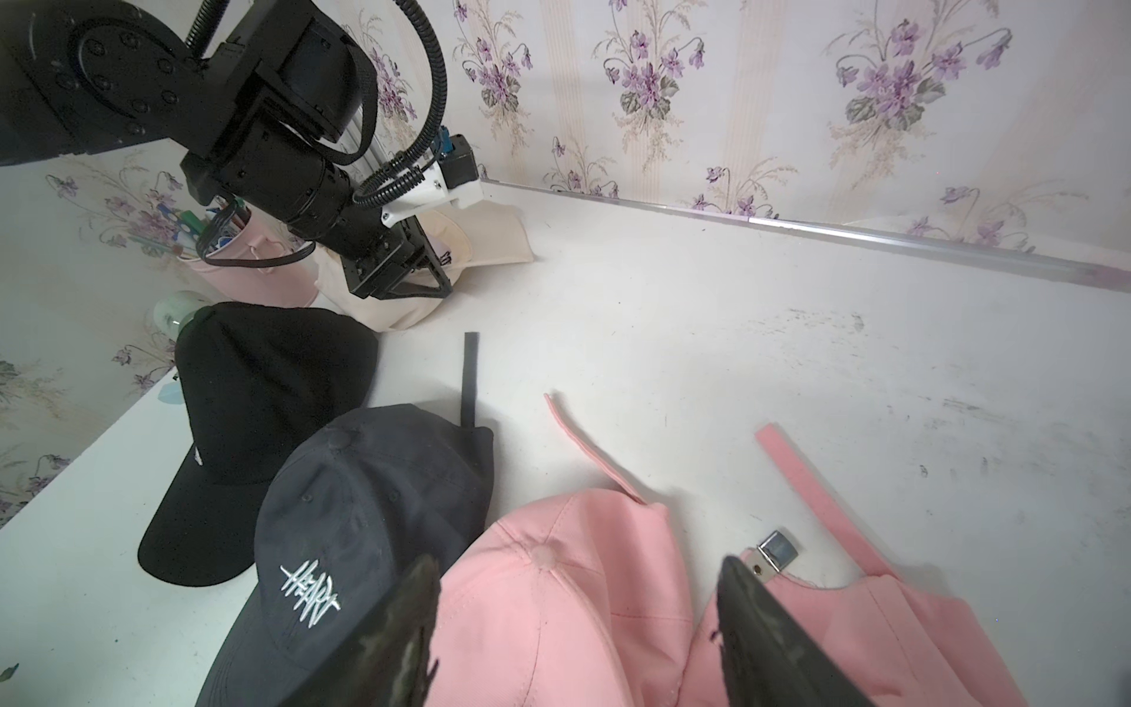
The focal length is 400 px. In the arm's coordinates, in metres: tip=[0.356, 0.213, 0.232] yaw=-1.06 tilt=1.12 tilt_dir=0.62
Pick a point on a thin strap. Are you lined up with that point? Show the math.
Thin strap: at (795, 469)
Spot straight below the gripper: (632, 634)
Gap right in the picture: about 0.132 m
Gap up in the picture: about 0.102 m
Picture right, in the arm's axes = (cos(yaw), sin(yaw)) = (cos(-1.06), sin(-1.06)) = (0.489, -0.872)
Picture up, in the arm's axes = (-sin(yaw), cos(yaw)) = (0.872, 0.489)
Move = gap right * picture right + gap up * picture up = 0.132 * (0.489, -0.872) + 0.102 * (0.872, 0.489) = (0.153, -0.065) m
Goal = tip + move = (0.356, 0.213) + (0.153, -0.065) = (0.509, 0.148) m
Distance to move = sqrt(0.153^2 + (-0.065)^2) = 0.166 m
Lined up (within 0.02 m)? 0.166 >= 0.02, so no
